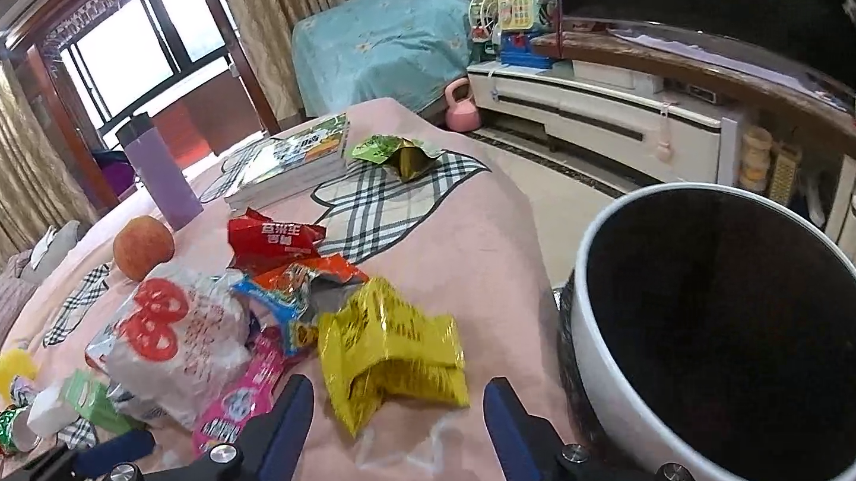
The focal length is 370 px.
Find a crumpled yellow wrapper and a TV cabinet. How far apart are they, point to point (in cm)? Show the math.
Crumpled yellow wrapper: at (394, 349), depth ≈ 14.6 cm
TV cabinet: at (595, 106), depth ≈ 92.0 cm
Gap across the image ≈ 86.3 cm
Depth gap = 92.0 − 14.6 = 77.4 cm
Total distance = √(gap across the image² + depth gap²) = √(86.3² + 77.4²) = 115.9 cm
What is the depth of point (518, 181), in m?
1.202
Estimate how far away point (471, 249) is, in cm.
23.4
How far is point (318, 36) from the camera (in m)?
1.667
